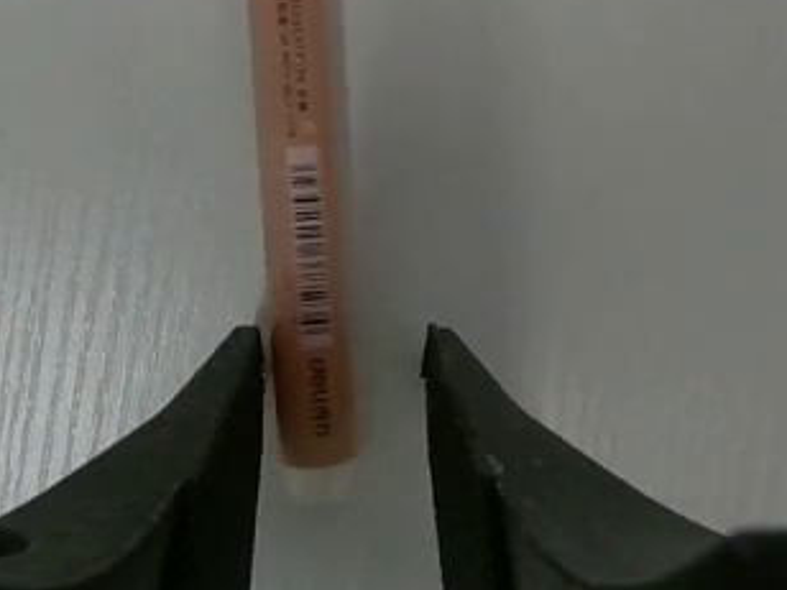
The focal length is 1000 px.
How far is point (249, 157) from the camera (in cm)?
15.5
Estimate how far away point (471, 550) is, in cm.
8.9
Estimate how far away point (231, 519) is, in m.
0.10
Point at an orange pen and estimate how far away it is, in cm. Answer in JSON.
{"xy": [302, 185], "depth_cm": 14.7}
